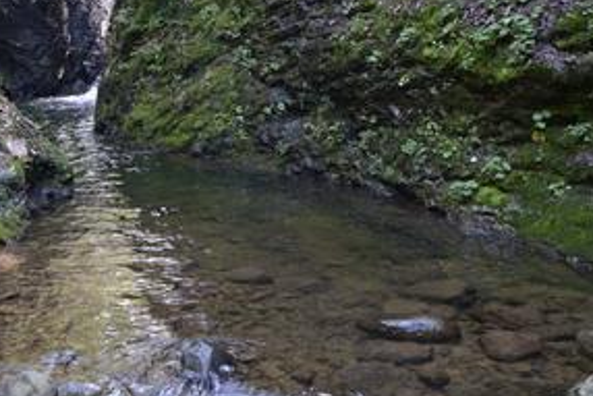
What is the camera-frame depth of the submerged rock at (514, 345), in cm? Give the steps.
Opposite edges: (479, 343), (542, 348)
Physical size across the view ≈ 38.1 cm
Size in pixels = √((542 − 479)² + (348 − 343)²) = 63 px
Focal length ≈ 680 px
Depth = focal length × physical size / size in pixels = 680 × 38.1 / 63 = 411.2 cm
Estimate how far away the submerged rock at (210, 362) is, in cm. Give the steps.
Opposite edges: (179, 359), (235, 359)
Physical size across the view ≈ 33.5 cm
Size in pixels = 235 − 179 = 56 px
Depth = focal length × physical size / size in pixels = 680 × 33.5 / 56 = 406.8 cm
